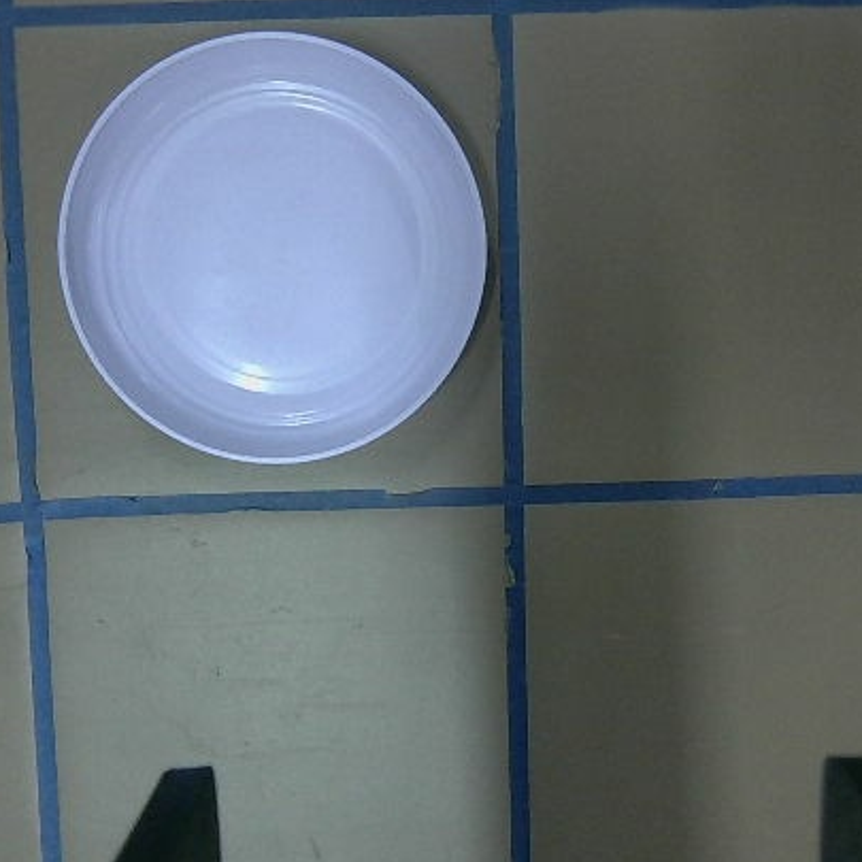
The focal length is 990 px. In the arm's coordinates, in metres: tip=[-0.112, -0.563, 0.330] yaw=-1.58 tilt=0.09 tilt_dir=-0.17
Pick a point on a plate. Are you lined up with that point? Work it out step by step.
Plate: at (273, 213)
Going straight down, the gripper lands at: (459, 524)
Error right in the image: about -0.089 m
Error up in the image: about 0.156 m
Image right, in the arm's axes = (cos(yaw), sin(yaw)) = (cos(-1.58), sin(-1.58)) = (-0.009, -1.000)
Image up, in the arm's axes = (-sin(yaw), cos(yaw)) = (1.000, -0.009)
Move = error right * image right + error up * image up = -0.089 * (-0.009, -1.000) + 0.156 * (1.000, -0.009) = (0.157, 0.088) m
New position = tip + move = (-0.112, -0.563) + (0.157, 0.088) = (0.045, -0.475) m
Length of the move = sqrt(0.157^2 + 0.088^2) = 0.180 m
Lined up (within 0.02 m)? 0.180 >= 0.02, so no
